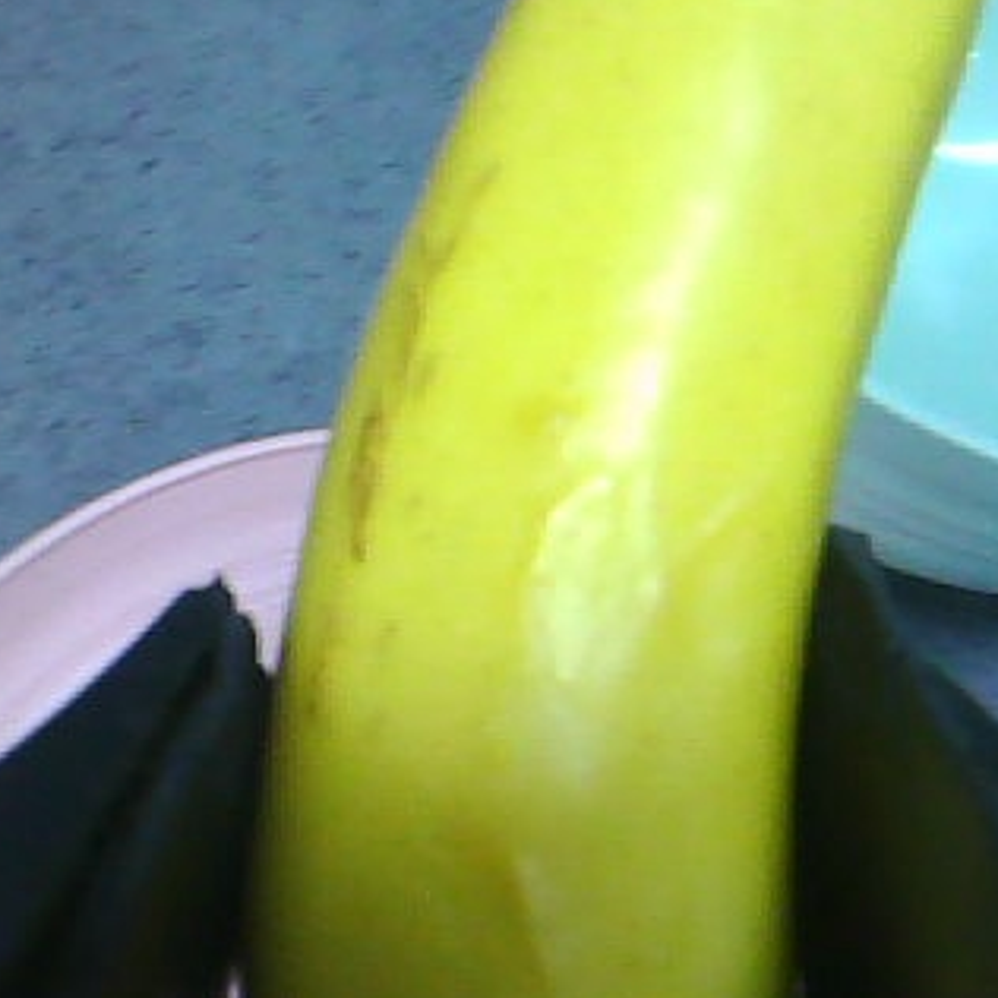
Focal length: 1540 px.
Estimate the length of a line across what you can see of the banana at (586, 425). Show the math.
Physical size: about 3.6 cm
Endpoints: (349, 388), (832, 465)
Apparent size = sqrt((832 - 349)^2 + (465 - 388)^2) = 489 px
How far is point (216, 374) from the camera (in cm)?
33.2
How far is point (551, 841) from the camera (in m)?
0.10
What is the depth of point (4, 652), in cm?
26.6
